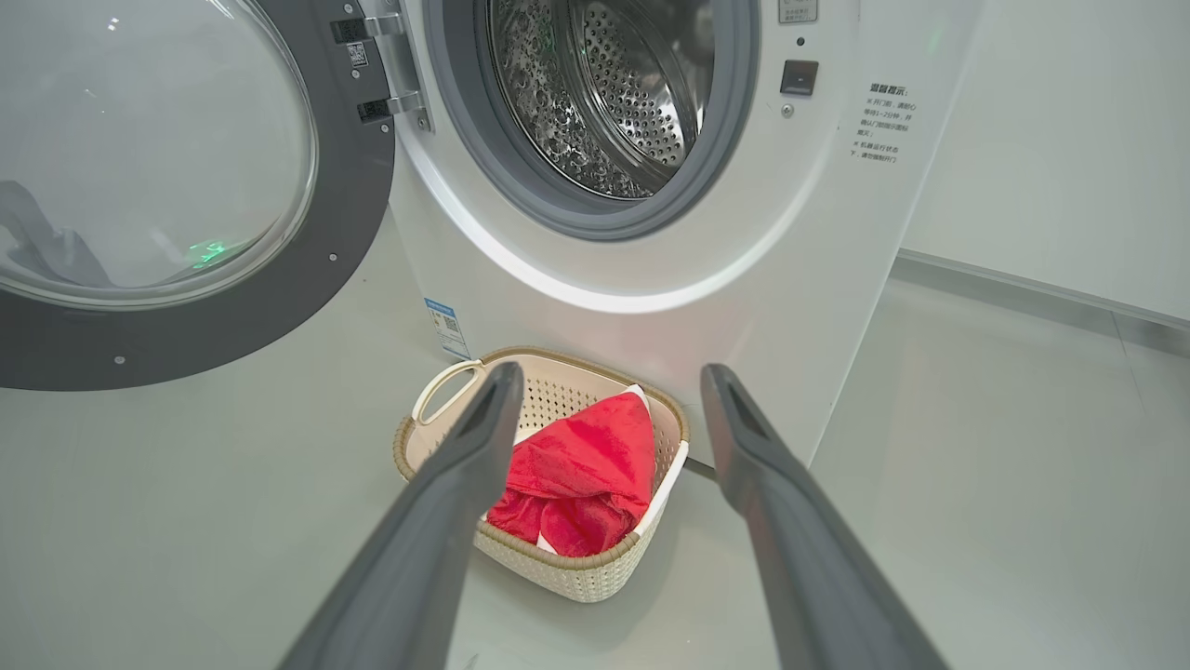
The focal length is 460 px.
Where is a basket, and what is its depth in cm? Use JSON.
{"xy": [568, 382], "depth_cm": 55.0}
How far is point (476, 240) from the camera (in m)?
0.529
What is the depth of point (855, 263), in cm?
33.0
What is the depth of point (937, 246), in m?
0.803
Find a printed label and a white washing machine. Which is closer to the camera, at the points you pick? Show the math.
Printed label: at (890, 108), depth ~ 26.7 cm
White washing machine: at (518, 117), depth ~ 46.5 cm
Comparison: 26.7 < 46.5
Closer: printed label
